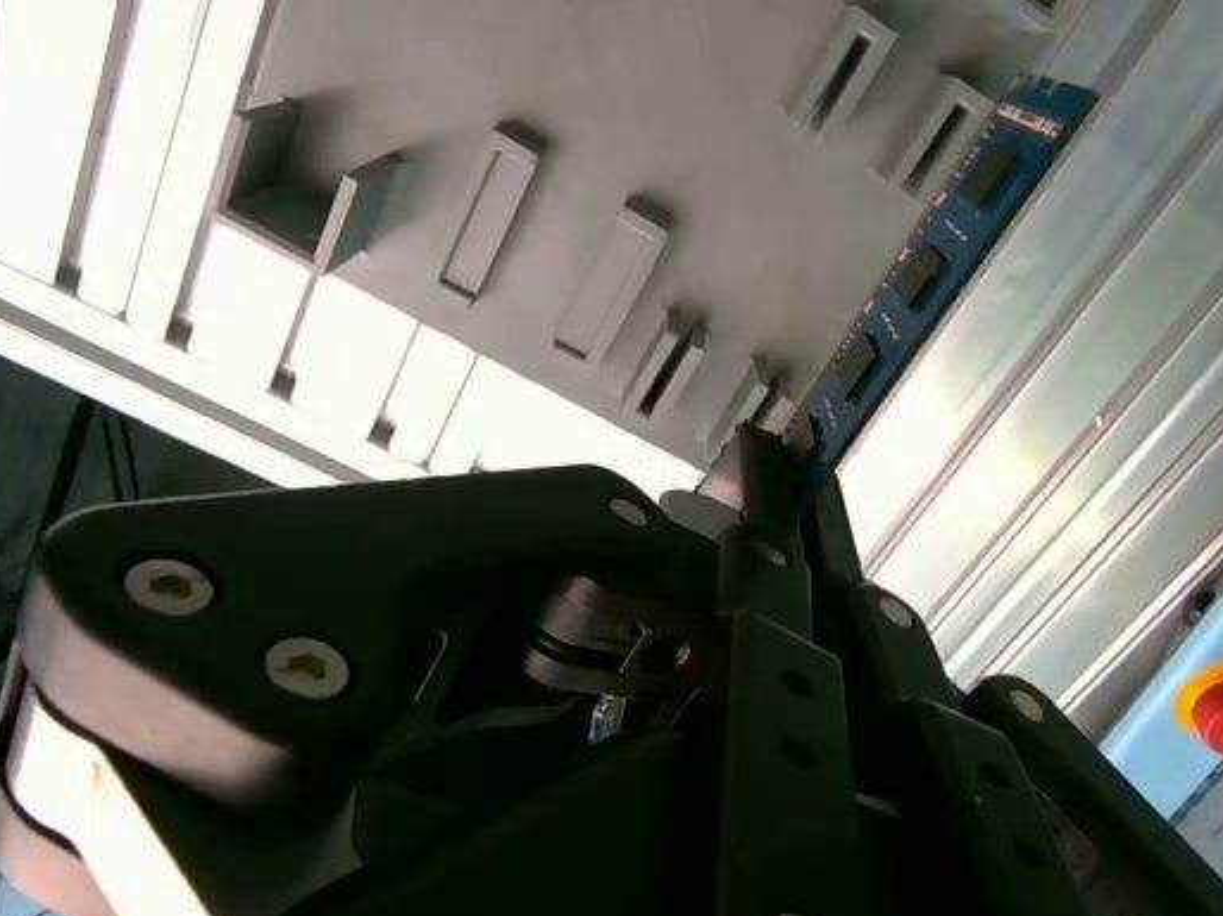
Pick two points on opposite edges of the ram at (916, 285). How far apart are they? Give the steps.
Physical size ≈ 6.1 cm
Edge pixels: (818, 425), (1062, 81)
Size in pixels = √((1062 − 818)² + (425 − 81)²) = 422 px
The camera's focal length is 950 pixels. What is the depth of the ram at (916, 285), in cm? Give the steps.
Distance from the camera = focal length × physical size ÷ size in pixels = 950 × 6.1 ÷ 422 = 13.7 cm
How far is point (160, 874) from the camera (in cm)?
6.9
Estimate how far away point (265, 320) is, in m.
0.34
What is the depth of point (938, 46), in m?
0.29
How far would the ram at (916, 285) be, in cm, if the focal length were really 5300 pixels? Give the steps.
Distance from the camera = focal length × physical size ÷ size in pixels = 5300 × 6.1 ÷ 422 = 76.6 cm
